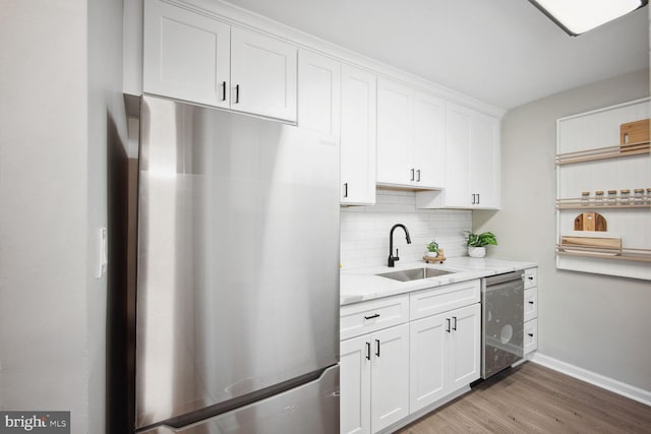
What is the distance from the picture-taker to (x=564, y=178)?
257 centimetres

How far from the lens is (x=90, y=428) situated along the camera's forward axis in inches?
24.4

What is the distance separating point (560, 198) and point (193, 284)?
9.98 feet

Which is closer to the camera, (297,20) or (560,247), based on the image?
(297,20)

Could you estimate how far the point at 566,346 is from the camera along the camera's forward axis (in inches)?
100

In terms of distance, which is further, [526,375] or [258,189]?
[526,375]

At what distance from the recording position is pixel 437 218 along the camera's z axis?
2949mm

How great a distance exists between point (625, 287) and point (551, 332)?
2.31 ft

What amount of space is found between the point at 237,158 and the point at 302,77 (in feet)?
3.32

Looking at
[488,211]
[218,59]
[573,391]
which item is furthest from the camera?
[488,211]

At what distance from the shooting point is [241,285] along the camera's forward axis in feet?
3.39

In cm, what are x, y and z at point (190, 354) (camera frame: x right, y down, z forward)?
(-44, 45, 94)

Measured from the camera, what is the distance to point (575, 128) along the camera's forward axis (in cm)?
251

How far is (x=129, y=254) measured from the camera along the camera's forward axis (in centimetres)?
138

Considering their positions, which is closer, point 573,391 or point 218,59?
point 218,59

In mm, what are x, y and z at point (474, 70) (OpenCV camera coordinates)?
(1153, -1134, 2227)

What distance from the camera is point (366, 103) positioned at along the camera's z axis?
206 centimetres

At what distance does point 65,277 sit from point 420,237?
2663 millimetres

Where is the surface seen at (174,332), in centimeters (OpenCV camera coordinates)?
(-48, 37, 92)

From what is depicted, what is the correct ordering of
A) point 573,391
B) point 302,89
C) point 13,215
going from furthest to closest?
point 573,391 > point 302,89 > point 13,215

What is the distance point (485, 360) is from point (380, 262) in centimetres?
108

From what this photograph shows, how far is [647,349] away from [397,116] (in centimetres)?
254

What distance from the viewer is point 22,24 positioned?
0.53m
